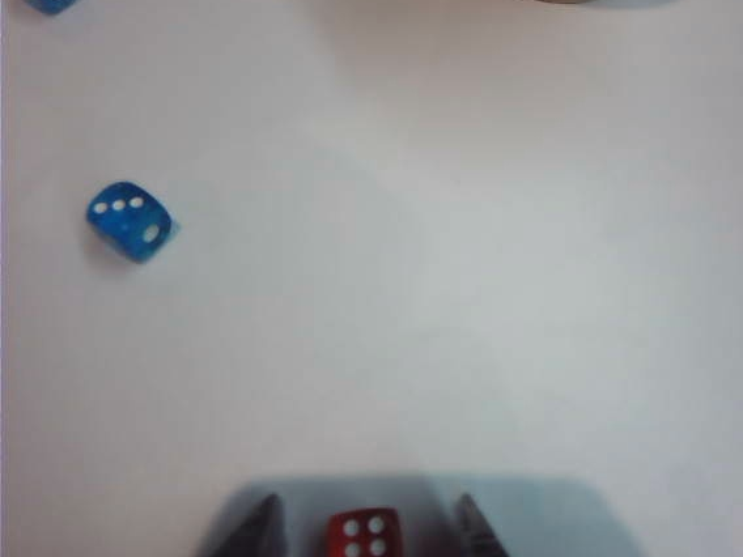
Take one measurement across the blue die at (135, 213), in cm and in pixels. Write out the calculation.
Physical span: about 1.2 cm
Edges: (108, 241), (152, 197)
Span in the image = sqrt((152 - 108)^2 + (241 - 197)^2) = 62 px
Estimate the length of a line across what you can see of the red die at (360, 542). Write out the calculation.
Physical span: about 1.2 cm
Edges: (327, 542), (400, 542)
Span in the image = 400 - 327 = 73 px
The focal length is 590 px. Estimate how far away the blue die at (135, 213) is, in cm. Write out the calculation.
Distance = focal length * physical span / span in the image = 590 * 1.2 / 62 = 11.4 cm
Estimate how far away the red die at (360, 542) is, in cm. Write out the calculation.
Distance = focal length * physical span / span in the image = 590 * 1.2 / 73 = 9.7 cm
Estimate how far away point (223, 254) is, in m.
0.129
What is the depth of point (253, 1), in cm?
16.5
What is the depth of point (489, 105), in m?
0.154
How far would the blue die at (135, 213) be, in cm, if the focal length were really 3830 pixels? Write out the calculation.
Distance = focal length * physical span / span in the image = 3830 * 1.2 / 62 = 74.1 cm
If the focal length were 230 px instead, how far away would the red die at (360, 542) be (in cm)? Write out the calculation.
Distance = focal length * physical span / span in the image = 230 * 1.2 / 73 = 3.8 cm
